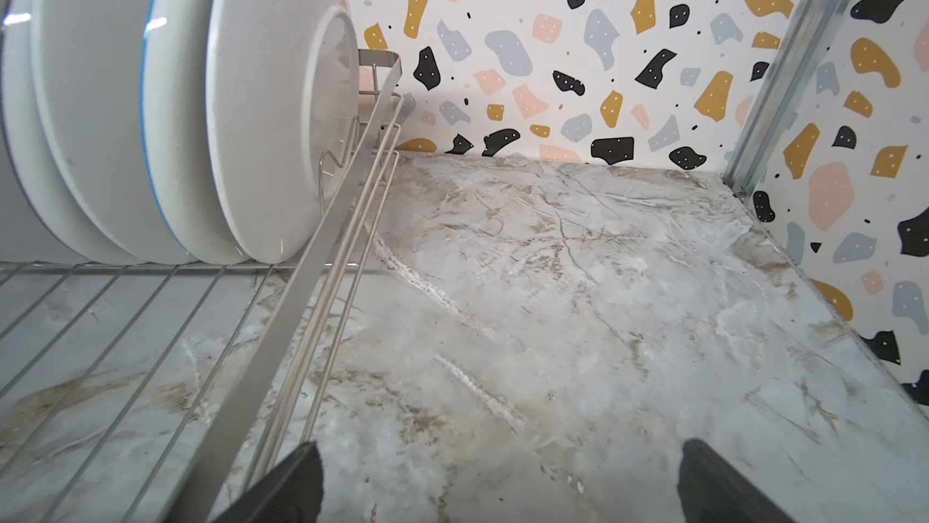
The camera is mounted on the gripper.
Give the lateral move that would center the gripper on the plate located at [284, 46]. Use a full sentence.
Lining my fingers up with the plate located at [284, 46] takes a sideways move of 10.8 cm to the left.
How far must the jaws travel forward to reach the level of the plate located at [284, 46]? Use a full sentence.
The approach depth from the fingertips to the plate located at [284, 46] is about 13.7 cm.
Which way in the onboard image, up or down, gets the tool pointing at the plate located at [284, 46]? Use a full sentence.
As shown by the wrist cam, the gripper reaches the plate located at [284, 46] in aim by moving up.
